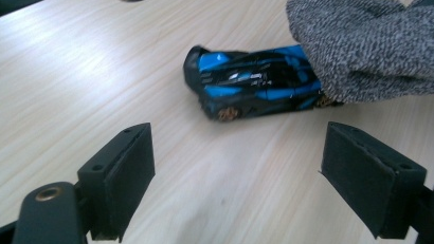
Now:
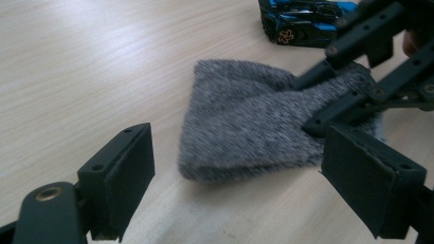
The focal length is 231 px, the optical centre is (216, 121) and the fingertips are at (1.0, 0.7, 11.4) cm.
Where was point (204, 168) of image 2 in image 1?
out of view
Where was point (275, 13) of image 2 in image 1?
[207, 92]
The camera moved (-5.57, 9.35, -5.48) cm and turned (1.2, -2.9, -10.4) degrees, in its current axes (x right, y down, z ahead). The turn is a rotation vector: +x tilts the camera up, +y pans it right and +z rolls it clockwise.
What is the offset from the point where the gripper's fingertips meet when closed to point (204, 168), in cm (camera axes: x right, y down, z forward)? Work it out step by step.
Match in image 1: out of view, so can't triangulate
Depth by eye ≈ 12.5 cm
Right of the camera = (x − centre x) × depth ÷ focal length = (204 − 216) × 12.5 ÷ 231 = -0.6 cm
Down from the camera = (y − centre y) × depth ÷ focal length = (168 − 121) × 12.5 ÷ 231 = 2.5 cm
From the fingertips = (right, down, depth) − fingertips = (-0.6, 2.5, 12.5) − (1.0, 0.7, 11.4) = (-1.6, 1.8, 1.1) cm
Between the fingers? no
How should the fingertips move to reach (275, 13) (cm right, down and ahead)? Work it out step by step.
Match in image 1: (207, 92)
Lens distortion: small
With the camera's turn undone = (207, 92) rotated by (-1.2, 2.9, 10.4) degrees = (224, 97)
Shift in y = 97 − 13 = 84 px
Pixels from centre = 97 − 121 = -24 px
Depth = (focal length × move down − pixels from centre × move ahead) ÷ shift = (231 × 9.35 − (-24) × (-5.48)) ÷ 84 = (2159.85 − 131.52) ÷ 84 = 2028.33 ÷ 84 = 24.1 cm
Right of the camera ≈ 6.3 cm
Down from the camera ≈ -11.5 cm
From the fingertips = (right, down, depth) − fingertips = (6.3, -11.5, 24.1) − (1.0, 0.7, 11.4) = (5.3, -12.2, 12.7) cm
Between the fingers? no
